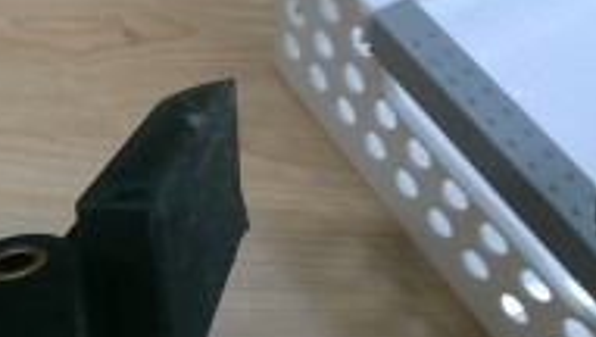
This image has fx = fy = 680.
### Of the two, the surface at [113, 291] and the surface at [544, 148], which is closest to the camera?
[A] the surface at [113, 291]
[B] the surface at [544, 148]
A

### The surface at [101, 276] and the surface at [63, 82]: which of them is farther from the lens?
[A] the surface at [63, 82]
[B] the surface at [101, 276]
A

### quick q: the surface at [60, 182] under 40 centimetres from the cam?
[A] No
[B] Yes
B

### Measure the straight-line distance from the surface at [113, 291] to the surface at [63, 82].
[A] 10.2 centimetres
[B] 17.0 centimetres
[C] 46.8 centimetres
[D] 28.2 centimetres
B

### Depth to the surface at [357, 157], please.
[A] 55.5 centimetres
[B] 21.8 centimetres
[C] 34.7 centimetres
B

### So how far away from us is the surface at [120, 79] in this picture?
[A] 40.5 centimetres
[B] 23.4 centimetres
B

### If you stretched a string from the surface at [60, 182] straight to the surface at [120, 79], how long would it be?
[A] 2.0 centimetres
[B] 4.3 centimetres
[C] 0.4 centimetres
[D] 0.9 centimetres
B

